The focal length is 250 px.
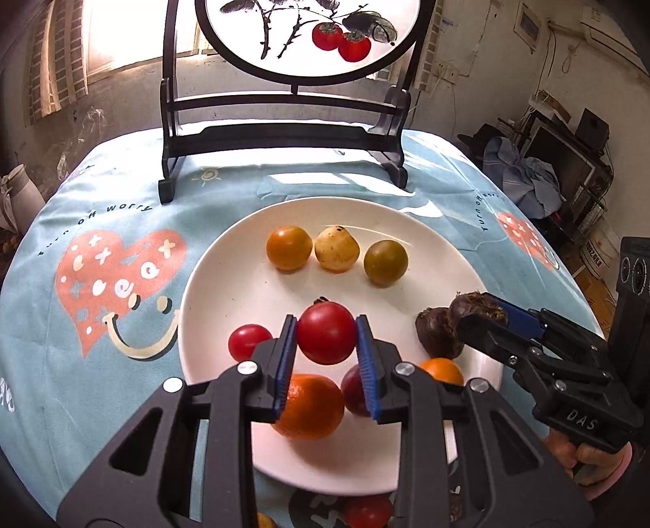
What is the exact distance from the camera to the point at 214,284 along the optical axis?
0.178 metres

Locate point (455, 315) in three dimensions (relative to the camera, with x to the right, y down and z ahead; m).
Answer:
(0.078, 0.035, 0.132)

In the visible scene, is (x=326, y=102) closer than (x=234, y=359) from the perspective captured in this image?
No

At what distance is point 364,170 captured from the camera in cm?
37.2

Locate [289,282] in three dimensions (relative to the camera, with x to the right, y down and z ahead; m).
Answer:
(-0.030, 0.021, 0.212)

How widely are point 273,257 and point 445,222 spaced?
24.5cm

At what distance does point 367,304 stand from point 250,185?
0.198 metres

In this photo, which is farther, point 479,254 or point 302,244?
point 479,254

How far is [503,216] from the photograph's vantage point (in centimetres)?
36.0

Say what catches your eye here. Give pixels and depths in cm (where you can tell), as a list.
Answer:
- light blue printed cloth [101,264]
- red tomato [326,333]: 10.8 cm
- orange-yellow fruit [288,247]: 20.1 cm
- white plate [227,284]: 18.7 cm
- round persimmon painting [284,134]: 32.6 cm

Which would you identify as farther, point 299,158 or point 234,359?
point 299,158

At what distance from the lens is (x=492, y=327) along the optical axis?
0.356ft

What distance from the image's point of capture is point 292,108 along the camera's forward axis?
842 millimetres

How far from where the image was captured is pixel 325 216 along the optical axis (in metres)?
0.251

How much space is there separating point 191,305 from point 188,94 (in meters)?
0.903

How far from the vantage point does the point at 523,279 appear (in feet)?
0.863

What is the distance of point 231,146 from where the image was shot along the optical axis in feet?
1.009

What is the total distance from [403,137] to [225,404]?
0.611m
